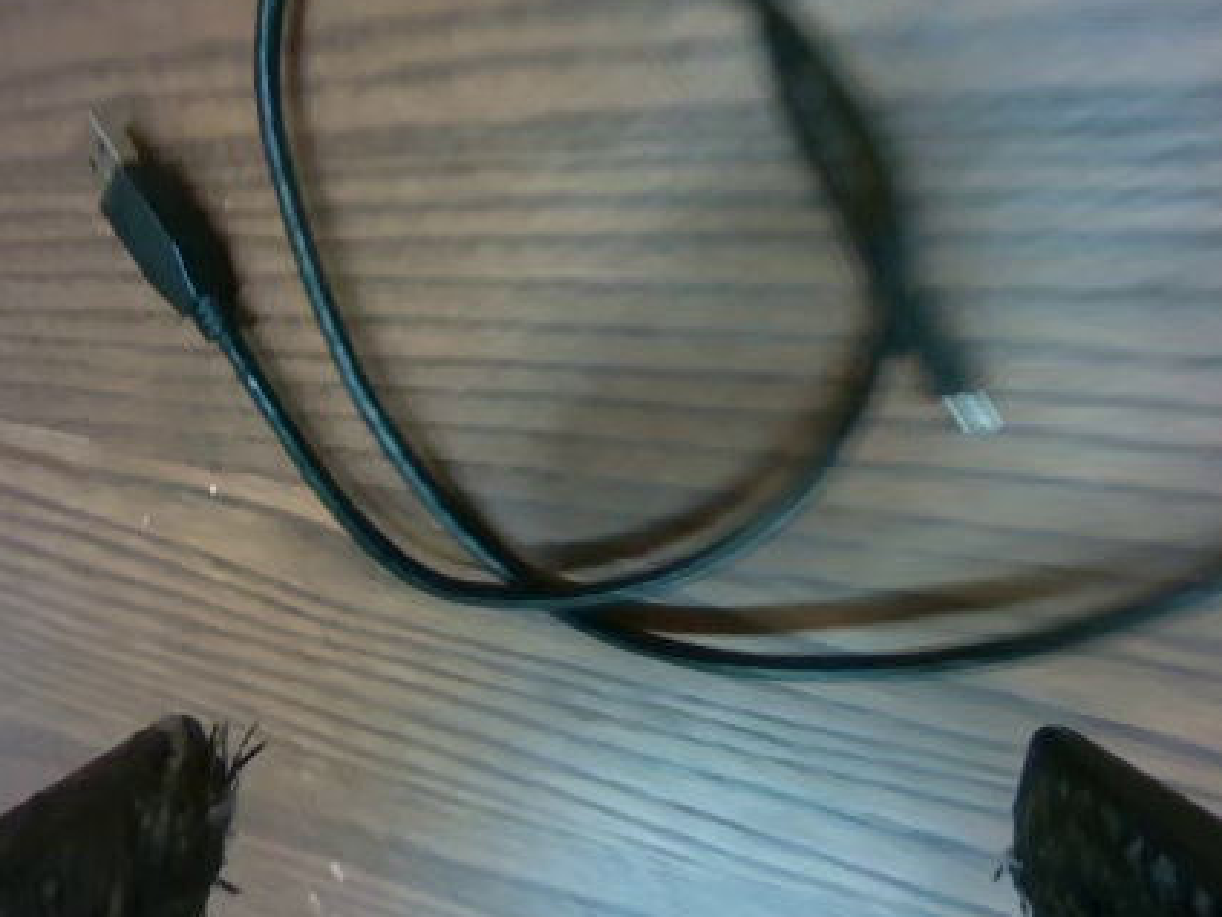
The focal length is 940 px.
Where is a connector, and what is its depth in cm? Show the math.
Location: (171, 240)
Edges: (124, 246), (195, 196)
Size in pixels = √((195 - 124)² + (246 - 196)²) = 87 px
Physical size ≈ 1.7 cm
Depth = focal length · physical size / size in pixels = 940 · 1.7 / 87 = 18.4 cm
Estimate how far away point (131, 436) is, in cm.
20.0
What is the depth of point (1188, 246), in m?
0.146
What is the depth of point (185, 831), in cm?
8.8
